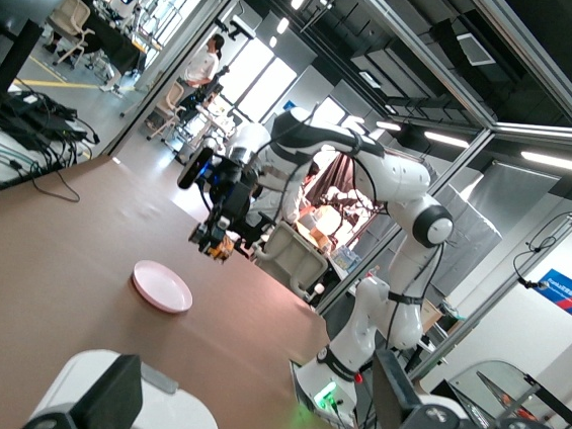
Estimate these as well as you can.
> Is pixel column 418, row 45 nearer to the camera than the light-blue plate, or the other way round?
I can't spot any light-blue plate.
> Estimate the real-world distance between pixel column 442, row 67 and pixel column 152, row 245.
130.2 cm.
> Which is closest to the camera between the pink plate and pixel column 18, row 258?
Pixel column 18, row 258.
